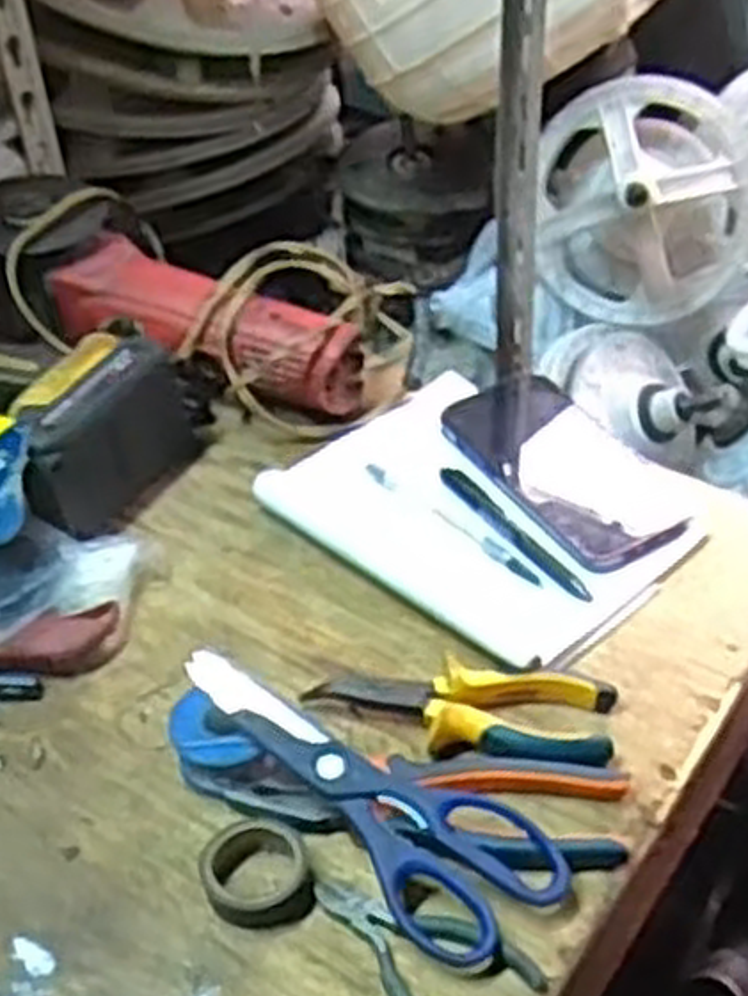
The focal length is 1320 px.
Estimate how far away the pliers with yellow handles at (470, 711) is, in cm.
67.5
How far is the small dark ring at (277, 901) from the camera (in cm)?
61.8
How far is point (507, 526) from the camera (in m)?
0.755
